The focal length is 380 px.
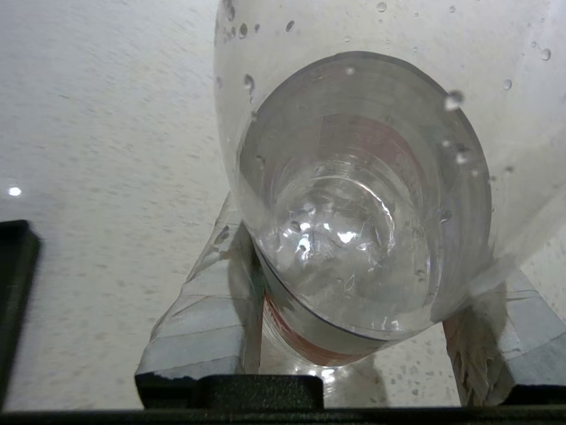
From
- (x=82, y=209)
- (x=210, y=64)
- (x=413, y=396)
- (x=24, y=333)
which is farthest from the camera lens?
(x=210, y=64)

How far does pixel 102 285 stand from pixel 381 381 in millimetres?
170

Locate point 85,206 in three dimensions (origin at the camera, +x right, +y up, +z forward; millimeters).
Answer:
(-130, 4, 263)

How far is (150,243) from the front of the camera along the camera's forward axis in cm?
24.7

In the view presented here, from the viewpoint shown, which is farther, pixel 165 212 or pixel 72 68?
pixel 72 68

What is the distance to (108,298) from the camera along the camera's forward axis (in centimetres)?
23.0

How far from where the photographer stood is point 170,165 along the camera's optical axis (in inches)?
10.88

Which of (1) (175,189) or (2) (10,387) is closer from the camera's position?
(2) (10,387)

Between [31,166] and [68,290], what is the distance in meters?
0.105

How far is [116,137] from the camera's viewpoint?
0.292 meters

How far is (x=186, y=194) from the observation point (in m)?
0.263

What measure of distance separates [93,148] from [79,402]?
0.559ft

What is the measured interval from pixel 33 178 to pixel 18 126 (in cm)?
5.6

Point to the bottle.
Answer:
(359, 194)

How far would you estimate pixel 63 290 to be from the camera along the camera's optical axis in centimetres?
23.5

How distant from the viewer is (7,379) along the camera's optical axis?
0.209m

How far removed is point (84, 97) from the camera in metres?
0.316

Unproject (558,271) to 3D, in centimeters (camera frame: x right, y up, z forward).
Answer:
(16.8, -3.6, 21.7)
